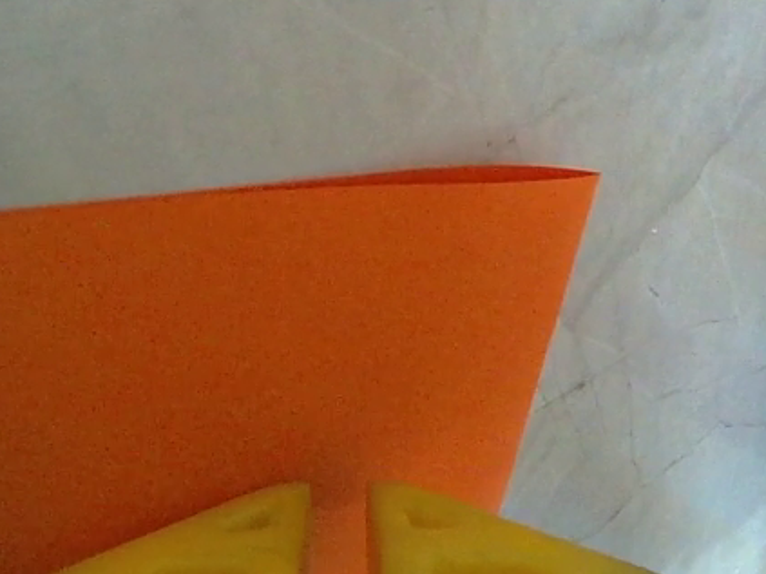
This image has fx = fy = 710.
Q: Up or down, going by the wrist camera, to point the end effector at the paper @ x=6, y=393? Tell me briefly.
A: Direction: up.
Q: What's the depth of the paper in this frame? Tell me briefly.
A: Looks like 6.3 cm.
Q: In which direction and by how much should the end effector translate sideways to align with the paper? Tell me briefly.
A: Just about 3.0 cm to the left.
